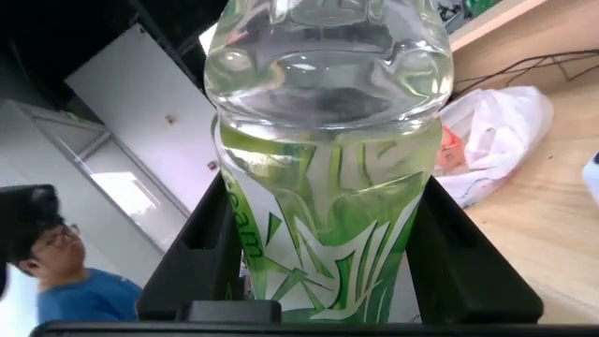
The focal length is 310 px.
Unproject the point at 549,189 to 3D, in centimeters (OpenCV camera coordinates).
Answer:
(33.9, 2.7, 40.4)

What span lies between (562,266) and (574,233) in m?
0.043

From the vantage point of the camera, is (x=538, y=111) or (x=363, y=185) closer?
(x=363, y=185)

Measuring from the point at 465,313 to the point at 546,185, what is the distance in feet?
1.516

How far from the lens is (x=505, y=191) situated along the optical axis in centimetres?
46.8

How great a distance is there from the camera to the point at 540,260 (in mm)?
340

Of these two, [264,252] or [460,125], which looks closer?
[264,252]

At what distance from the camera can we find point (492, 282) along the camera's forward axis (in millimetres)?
70

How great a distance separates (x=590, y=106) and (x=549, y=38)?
10.33 inches

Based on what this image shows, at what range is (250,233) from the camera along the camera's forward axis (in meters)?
0.087

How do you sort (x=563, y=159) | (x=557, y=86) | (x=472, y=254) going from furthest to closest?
(x=557, y=86), (x=563, y=159), (x=472, y=254)

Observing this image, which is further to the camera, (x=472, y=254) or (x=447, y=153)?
(x=447, y=153)

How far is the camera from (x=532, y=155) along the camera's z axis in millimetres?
481

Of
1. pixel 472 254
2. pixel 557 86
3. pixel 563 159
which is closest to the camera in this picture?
pixel 472 254

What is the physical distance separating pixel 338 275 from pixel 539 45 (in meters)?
0.837

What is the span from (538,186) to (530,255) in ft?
0.395

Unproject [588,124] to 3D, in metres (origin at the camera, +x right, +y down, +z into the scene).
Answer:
(0.424, -0.065, 0.439)

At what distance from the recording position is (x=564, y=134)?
1.520 feet

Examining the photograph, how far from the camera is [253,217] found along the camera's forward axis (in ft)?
0.273

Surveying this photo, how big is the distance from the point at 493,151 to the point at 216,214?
0.561 meters

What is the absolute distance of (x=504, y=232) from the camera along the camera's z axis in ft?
1.347

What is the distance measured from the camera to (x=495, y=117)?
1.757 feet

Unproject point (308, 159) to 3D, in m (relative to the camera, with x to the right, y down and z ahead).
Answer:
(0.003, -0.002, 0.075)
